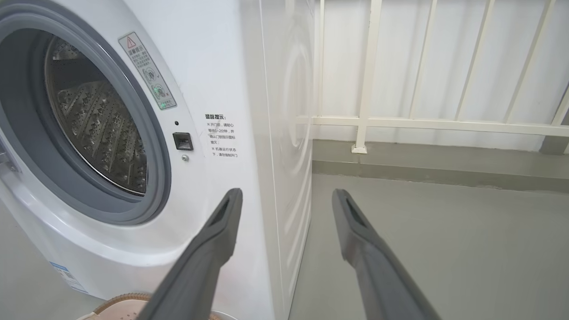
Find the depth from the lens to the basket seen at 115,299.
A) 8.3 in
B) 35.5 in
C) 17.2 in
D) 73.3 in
C
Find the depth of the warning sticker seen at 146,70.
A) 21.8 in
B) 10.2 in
B
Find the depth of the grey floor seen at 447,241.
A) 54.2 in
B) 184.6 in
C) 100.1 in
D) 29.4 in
D
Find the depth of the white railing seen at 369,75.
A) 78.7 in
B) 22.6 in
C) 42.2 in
C
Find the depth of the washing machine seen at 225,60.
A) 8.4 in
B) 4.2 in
A
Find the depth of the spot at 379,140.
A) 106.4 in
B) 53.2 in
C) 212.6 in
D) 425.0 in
B
